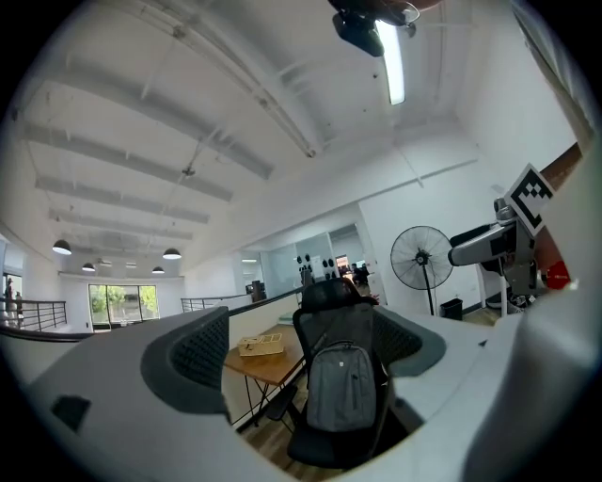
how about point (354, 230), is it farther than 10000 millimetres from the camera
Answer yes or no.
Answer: No.
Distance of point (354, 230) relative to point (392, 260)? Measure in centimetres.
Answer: About 308.4 centimetres.
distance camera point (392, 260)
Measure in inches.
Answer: Maybe 65.3 inches.
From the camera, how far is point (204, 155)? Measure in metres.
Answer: It's about 2.186 metres away.
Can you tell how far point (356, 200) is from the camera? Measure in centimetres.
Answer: Its depth is about 216.9 centimetres.
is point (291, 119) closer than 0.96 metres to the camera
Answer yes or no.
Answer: No.
